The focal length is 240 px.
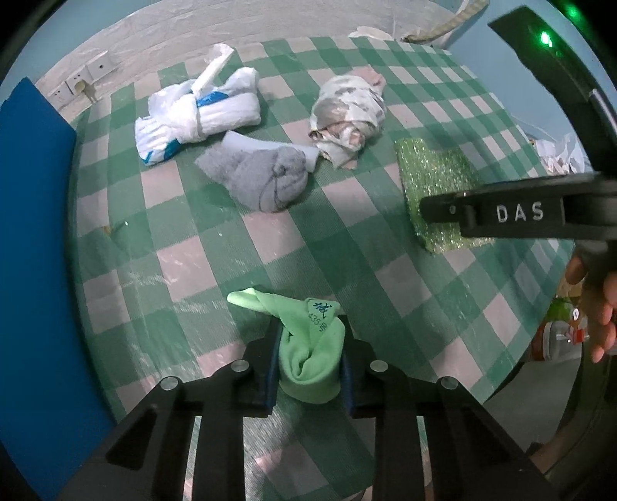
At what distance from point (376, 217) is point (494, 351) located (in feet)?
0.444

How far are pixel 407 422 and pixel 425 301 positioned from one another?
0.108 m

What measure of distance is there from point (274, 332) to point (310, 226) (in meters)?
0.077

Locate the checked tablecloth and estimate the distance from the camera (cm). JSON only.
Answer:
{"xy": [193, 262], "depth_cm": 13.2}

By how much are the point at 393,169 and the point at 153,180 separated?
0.189 m

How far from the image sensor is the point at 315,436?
0.355ft

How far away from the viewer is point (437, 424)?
0.165ft

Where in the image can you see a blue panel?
[35,231]

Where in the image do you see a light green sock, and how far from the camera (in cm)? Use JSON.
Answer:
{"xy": [312, 370], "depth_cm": 8.4}

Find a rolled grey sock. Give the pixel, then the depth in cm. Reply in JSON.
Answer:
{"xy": [262, 177], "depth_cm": 12.4}

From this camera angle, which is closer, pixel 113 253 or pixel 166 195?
pixel 113 253

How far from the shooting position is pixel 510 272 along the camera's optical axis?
15.3 cm

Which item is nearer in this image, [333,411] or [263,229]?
[333,411]

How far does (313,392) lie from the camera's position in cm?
8.4

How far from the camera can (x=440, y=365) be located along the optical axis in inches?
4.89

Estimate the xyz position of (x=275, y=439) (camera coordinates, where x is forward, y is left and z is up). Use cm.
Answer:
(10.6, 1.8, -10.2)

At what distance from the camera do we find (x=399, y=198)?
0.557ft

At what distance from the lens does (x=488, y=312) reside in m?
0.137

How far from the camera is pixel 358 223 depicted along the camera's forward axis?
158 millimetres

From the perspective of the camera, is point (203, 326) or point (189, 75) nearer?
point (203, 326)

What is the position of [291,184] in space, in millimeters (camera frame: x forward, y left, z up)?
(131, 9, 43)
